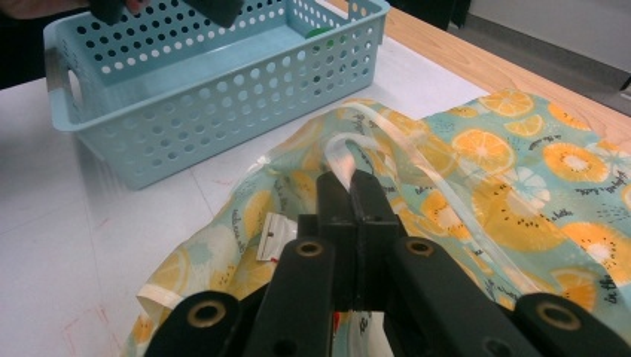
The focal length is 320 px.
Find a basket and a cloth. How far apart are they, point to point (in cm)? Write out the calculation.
Basket: pixel (148, 116), depth ≈ 23.9 cm
Cloth: pixel (505, 142), depth ≈ 28.2 cm
Offset across the image ≈ 29.1 cm
Depth offset = 28.2 - 23.9 = 4.3 cm
Straight-line distance = sqrt(offset across the image^2 + depth offset^2) = sqrt(29.1^2 + 4.3^2) = 29.4 cm
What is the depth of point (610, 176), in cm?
24.5
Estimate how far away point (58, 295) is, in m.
0.231
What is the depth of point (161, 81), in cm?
39.3
